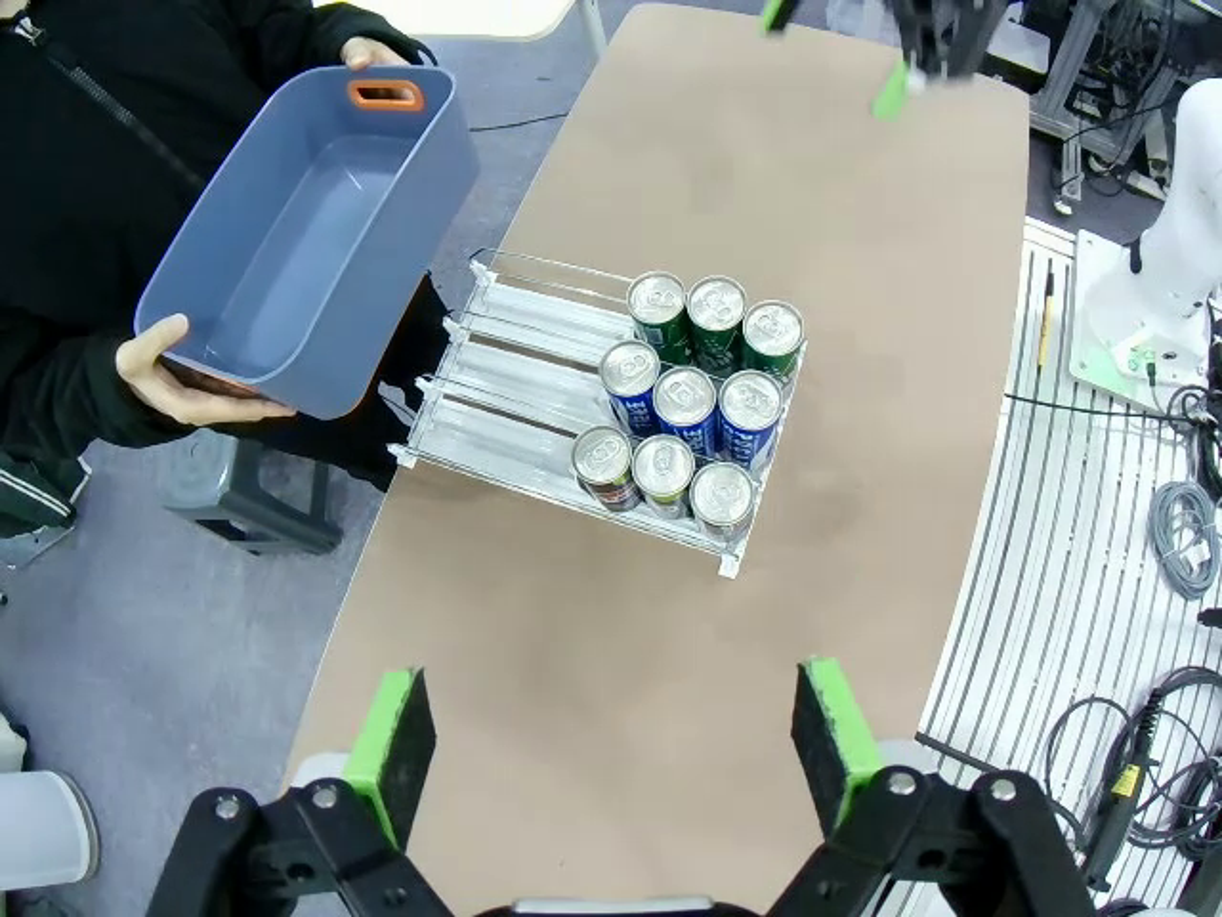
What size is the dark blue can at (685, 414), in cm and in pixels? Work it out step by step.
Actual span: about 5.9 cm
Opposite edges: (685, 367), (685, 440)
Span in the image = 440 - 367 = 73 px
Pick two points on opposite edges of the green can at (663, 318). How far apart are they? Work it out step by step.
Actual span: about 4.4 cm
Opposite edges: (635, 322), (686, 315)
Span in the image = sqrt((686 - 635)^2 + (322 - 315)^2) = 51 px
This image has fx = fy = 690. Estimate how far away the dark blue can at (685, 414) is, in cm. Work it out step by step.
Depth = focal length * actual span / span in the image = 690 * 5.9 / 73 = 55.8 cm
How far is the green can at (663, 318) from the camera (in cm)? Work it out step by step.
Depth = focal length * actual span / span in the image = 690 * 4.4 / 51 = 59.5 cm
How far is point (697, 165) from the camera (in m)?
0.772
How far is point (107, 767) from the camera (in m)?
1.592
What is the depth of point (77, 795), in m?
1.524
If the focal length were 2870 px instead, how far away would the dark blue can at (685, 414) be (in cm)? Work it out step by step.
Depth = focal length * actual span / span in the image = 2870 * 5.9 / 73 = 232.0 cm
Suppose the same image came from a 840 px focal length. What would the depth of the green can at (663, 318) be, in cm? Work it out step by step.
Depth = focal length * actual span / span in the image = 840 * 4.4 / 51 = 72.5 cm
